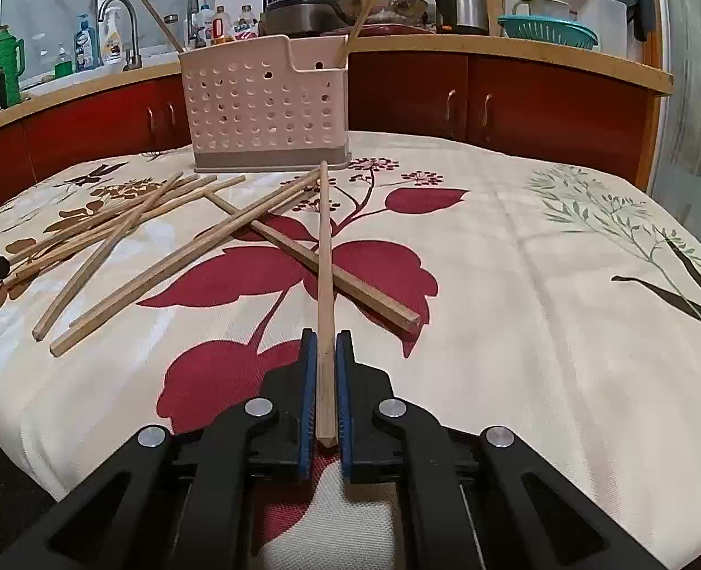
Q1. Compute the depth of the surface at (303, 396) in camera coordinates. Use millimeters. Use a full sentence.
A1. The distance from the camera to the surface at (303, 396) is 85 mm.

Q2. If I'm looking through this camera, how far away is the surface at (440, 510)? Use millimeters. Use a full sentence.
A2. From the lens, the surface at (440, 510) is about 49 mm away.

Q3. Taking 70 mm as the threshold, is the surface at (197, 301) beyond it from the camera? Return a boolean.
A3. True

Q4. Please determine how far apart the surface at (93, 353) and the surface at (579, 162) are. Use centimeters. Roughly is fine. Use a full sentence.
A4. The segment joining the surface at (93, 353) and the surface at (579, 162) has a length of 73 cm.

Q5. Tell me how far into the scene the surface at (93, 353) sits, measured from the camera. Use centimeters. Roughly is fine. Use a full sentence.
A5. From where the picture was taken, the surface at (93, 353) is about 13 cm away.

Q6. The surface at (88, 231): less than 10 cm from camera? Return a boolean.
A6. False

